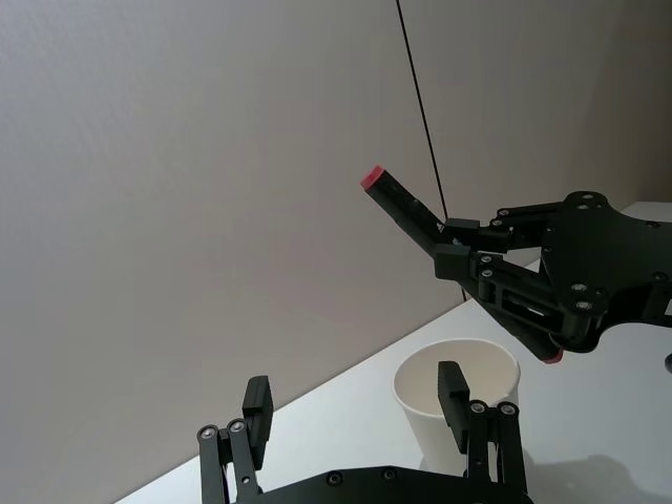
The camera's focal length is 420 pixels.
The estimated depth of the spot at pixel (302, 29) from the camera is 44.5 cm.
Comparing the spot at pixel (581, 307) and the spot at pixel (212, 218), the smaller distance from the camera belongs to the spot at pixel (581, 307).
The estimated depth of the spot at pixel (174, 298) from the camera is 42.9 cm.
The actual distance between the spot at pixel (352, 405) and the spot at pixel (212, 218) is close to 25.9 cm.
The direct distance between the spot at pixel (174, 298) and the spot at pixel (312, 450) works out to 21.0 cm.
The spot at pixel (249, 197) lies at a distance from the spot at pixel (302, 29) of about 19.1 cm.
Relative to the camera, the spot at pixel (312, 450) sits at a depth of 41.8 cm.
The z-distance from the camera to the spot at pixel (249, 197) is 44.7 cm.
